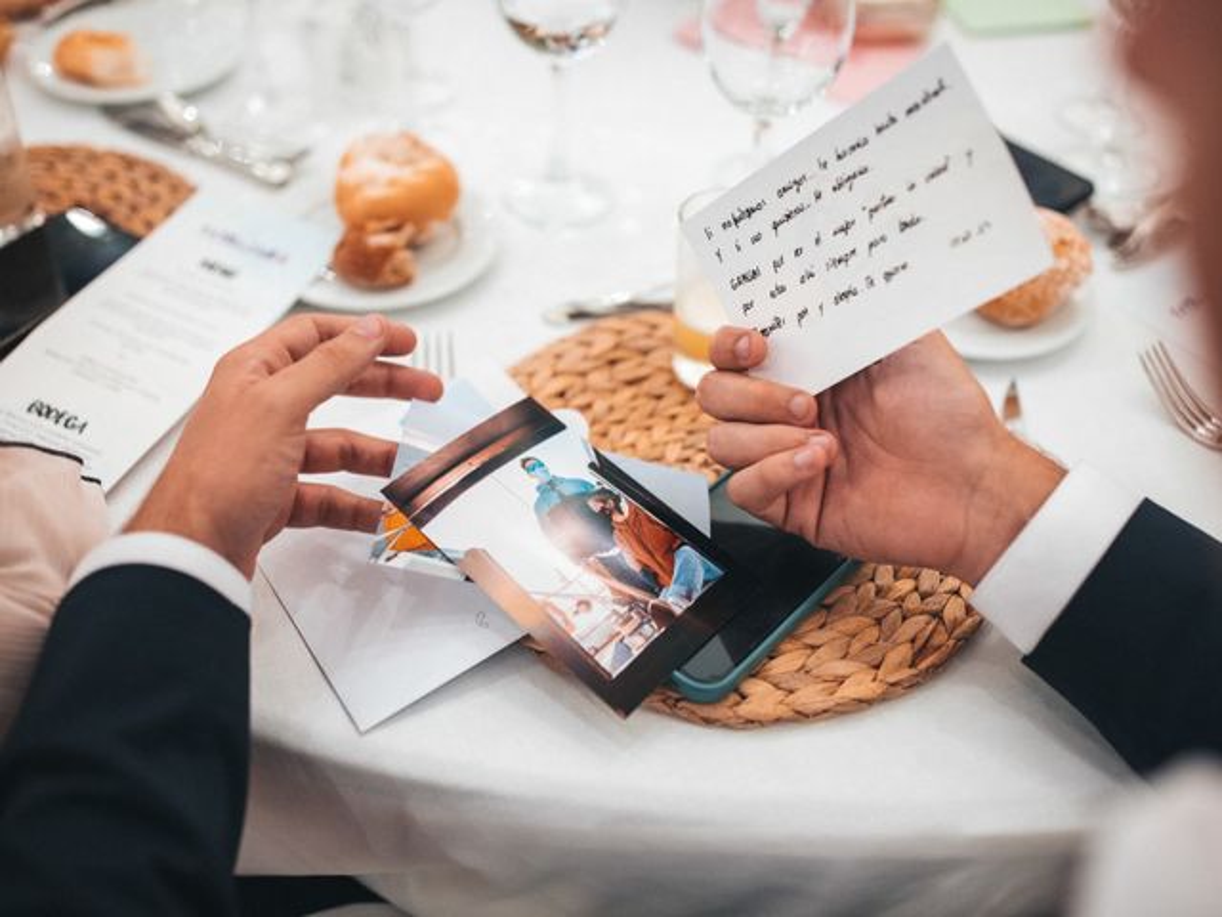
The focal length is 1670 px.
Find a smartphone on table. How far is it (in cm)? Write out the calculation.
Pixel: (770, 606)
Edges: (711, 702), (787, 533)
Span in pixels = sqrt((787 - 711)^2 + (702 - 533)^2) = 185 px
Actual span ≈ 9.1 cm
Distance = focal length * actual span / span in pixels = 1670 * 9.1 / 185 = 82.1 cm
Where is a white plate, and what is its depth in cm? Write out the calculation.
Pixel: (432, 262)
Edges: (302, 295), (499, 237)
Span in pixels = sqrt((499 - 302)^2 + (295 - 237)^2) = 205 px
Actual span ≈ 13.5 cm
Distance = focal length * actual span / span in pixels = 1670 * 13.5 / 205 = 110.0 cm
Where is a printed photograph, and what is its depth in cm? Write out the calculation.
Pixel: (558, 541)
Edges: (436, 453), (680, 660)
Span in pixels = sqrt((680 - 436)^2 + (660 - 453)^2) = 320 px
Actual span ≈ 15.9 cm
Distance = focal length * actual span / span in pixels = 1670 * 15.9 / 320 = 83.0 cm
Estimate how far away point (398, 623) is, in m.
0.826
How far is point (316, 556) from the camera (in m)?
0.858
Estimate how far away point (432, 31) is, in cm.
139.7
